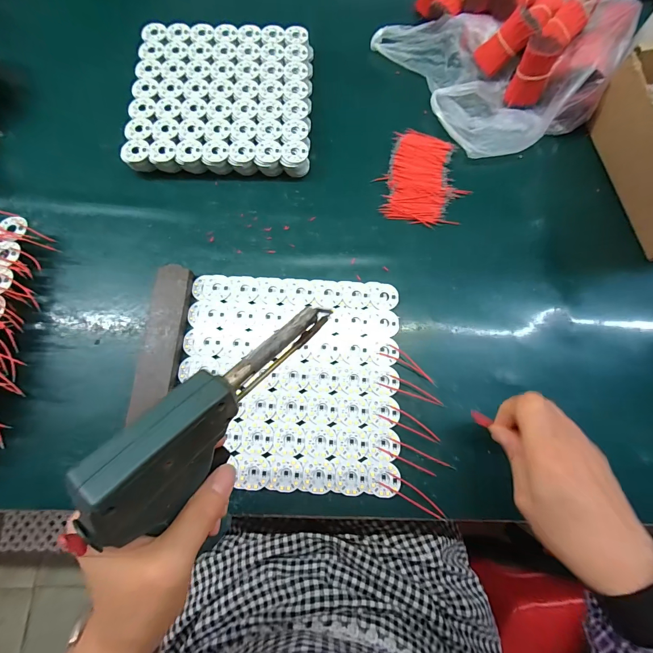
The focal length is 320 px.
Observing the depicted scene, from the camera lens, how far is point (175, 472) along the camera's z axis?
0.566ft

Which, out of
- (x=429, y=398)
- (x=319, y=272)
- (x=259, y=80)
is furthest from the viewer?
(x=259, y=80)

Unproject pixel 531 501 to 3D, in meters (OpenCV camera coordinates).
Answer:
(0.149, 0.127, 0.237)

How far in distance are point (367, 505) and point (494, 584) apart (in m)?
0.444

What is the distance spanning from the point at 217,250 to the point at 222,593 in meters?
0.375

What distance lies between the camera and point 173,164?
0.382 m

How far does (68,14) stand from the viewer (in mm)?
602

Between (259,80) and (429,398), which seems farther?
(259,80)

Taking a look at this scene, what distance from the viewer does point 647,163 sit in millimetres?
347

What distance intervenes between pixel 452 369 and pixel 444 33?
0.449 m

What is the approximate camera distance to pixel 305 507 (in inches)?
11.94

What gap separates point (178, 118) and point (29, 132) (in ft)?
0.666

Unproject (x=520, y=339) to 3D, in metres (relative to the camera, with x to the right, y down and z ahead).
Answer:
(0.210, 0.014, 0.351)

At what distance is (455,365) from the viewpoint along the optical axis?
340mm

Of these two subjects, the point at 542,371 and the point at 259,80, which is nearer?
the point at 542,371

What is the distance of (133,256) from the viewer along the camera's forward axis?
36.5cm

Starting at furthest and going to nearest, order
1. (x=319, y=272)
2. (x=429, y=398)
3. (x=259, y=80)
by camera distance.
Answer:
(x=259, y=80), (x=319, y=272), (x=429, y=398)

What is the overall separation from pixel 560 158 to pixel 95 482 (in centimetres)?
59.2

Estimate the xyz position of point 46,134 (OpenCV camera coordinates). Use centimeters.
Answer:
(-35.7, -24.4, 41.4)

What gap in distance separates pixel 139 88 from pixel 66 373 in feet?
1.130

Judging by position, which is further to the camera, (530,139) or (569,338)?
(530,139)

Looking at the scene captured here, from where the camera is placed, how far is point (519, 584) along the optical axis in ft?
1.755

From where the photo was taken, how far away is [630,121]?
356mm
